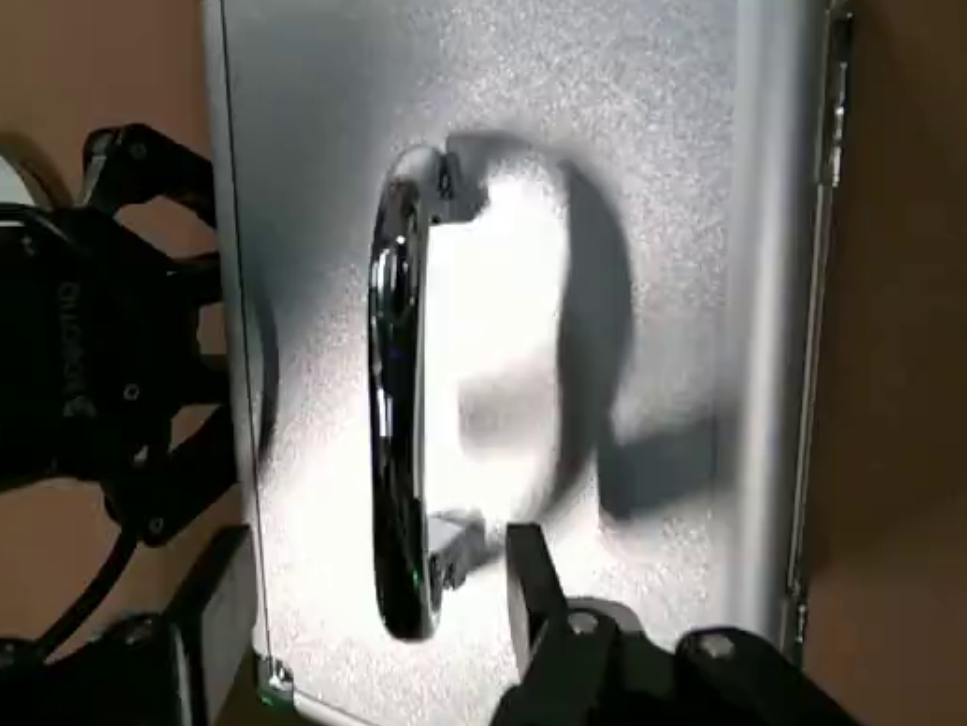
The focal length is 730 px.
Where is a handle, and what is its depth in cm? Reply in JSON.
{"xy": [423, 189], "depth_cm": 14.8}
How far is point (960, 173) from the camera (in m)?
0.247
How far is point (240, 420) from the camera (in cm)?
21.7
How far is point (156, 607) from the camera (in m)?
0.523
